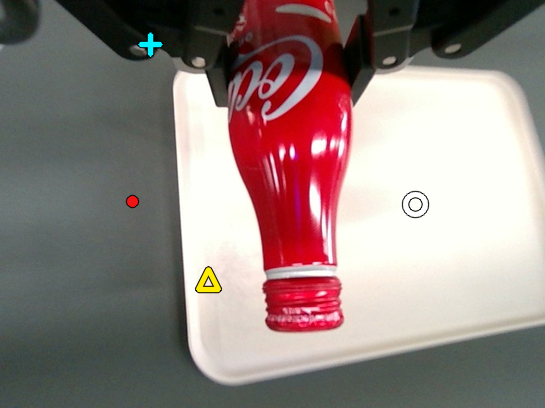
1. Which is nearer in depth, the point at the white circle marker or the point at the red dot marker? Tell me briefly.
The point at the red dot marker is the nearer one.
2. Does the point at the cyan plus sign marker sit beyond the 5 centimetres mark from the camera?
yes
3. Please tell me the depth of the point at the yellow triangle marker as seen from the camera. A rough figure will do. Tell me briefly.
Looks like 25 centimetres.
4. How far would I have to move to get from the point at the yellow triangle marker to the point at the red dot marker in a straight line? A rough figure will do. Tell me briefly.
It's about 8 centimetres.
